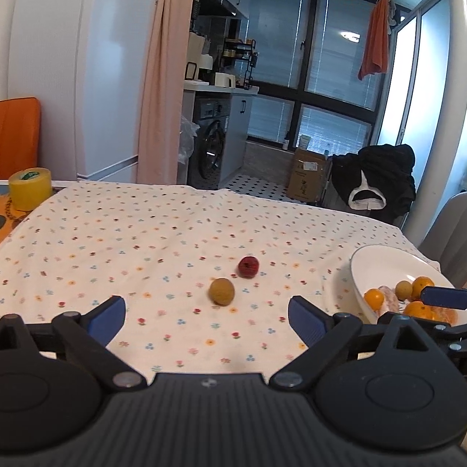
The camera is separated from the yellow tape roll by 37 centimetres.
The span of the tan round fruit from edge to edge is 3 centimetres.
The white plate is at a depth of 33 centimetres.
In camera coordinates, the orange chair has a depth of 76 centimetres.
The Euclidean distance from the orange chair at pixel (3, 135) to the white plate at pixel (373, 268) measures 116 centimetres.
